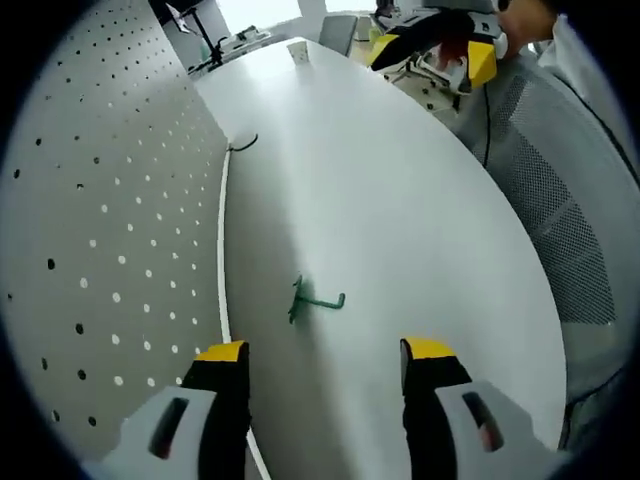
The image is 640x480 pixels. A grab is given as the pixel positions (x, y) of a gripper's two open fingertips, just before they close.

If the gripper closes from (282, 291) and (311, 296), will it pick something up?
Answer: Yes

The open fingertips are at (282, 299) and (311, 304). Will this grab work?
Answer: Yes

